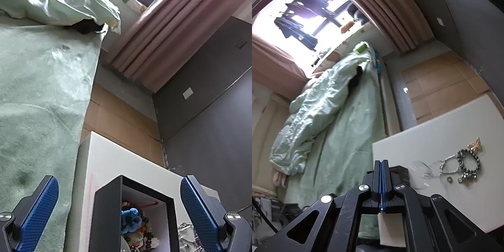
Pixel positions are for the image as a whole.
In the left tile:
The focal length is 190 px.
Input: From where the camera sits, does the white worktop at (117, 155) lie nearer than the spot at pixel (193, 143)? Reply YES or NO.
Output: YES.
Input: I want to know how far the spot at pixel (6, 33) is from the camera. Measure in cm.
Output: The camera is 33.2 cm from the spot at pixel (6, 33).
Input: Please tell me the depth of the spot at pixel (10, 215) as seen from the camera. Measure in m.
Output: It's about 0.070 m away.
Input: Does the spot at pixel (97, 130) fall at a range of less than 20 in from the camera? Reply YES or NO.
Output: NO.
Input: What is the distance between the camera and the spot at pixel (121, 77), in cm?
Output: 175.7 cm or so.
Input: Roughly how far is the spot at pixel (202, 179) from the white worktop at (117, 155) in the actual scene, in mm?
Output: ~820 mm
